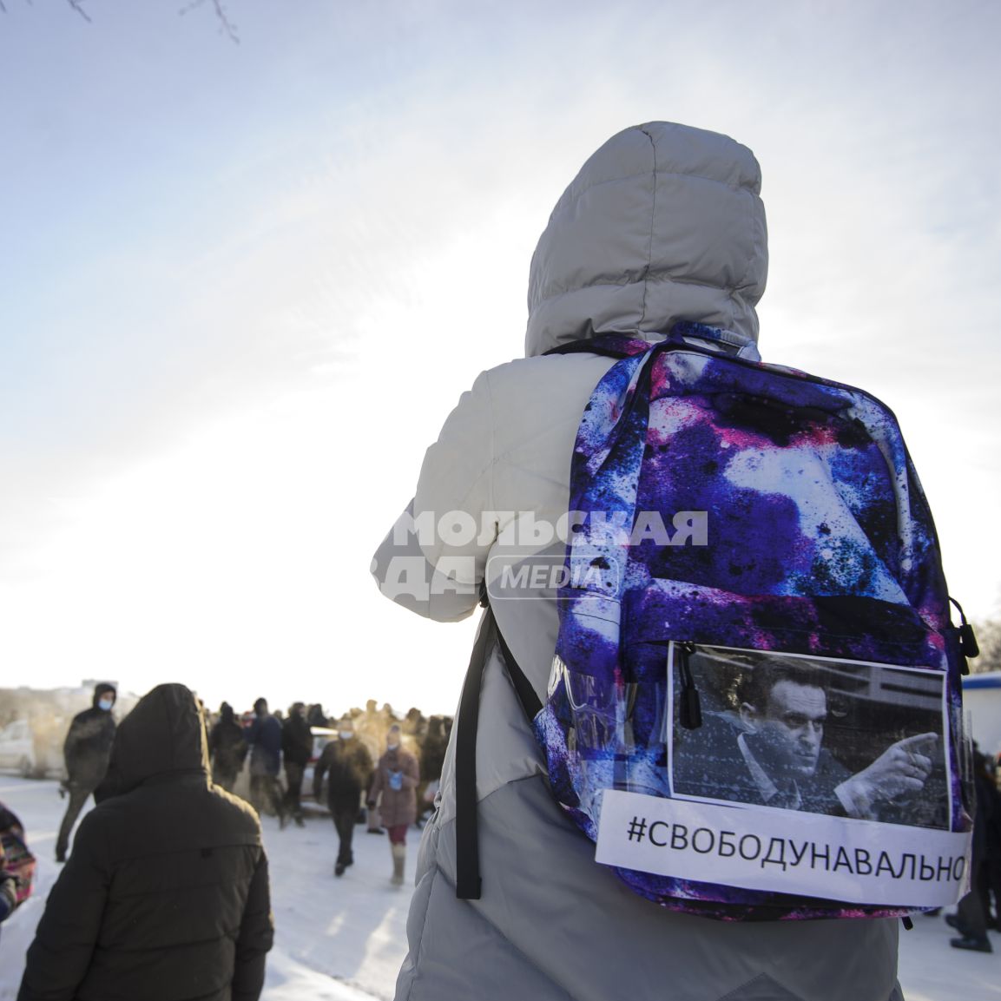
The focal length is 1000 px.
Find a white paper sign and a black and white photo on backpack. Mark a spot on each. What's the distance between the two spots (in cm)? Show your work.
White paper sign: pixel (785, 851), depth ≈ 77.5 cm
Black and white photo on backpack: pixel (796, 780), depth ≈ 78.7 cm
Difference across the image ≈ 5.4 cm
Depth difference = 78.7 − 77.5 = 1.2 cm
Distance = √(difference across the image² + depth difference²) = √(5.4² + 1.2²) = 5.5 cm
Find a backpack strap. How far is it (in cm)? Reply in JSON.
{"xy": [470, 747], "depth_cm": 92.0}
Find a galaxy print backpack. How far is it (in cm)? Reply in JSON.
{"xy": [747, 646], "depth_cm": 80.8}
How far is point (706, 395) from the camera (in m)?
0.89
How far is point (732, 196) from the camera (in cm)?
103.4
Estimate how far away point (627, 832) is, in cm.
77.8
